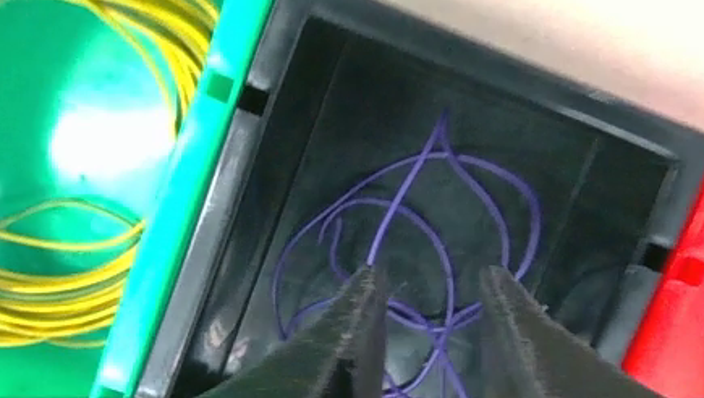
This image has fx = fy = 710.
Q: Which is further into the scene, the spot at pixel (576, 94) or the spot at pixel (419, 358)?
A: Looks like the spot at pixel (419, 358).
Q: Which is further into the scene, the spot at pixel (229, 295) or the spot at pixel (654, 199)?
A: Looks like the spot at pixel (229, 295).
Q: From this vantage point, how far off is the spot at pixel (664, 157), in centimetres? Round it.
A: The spot at pixel (664, 157) sits about 17cm away.
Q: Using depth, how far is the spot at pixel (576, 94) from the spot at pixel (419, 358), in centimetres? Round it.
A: About 13cm.
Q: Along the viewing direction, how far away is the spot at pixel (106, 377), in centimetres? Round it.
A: 20cm, roughly.
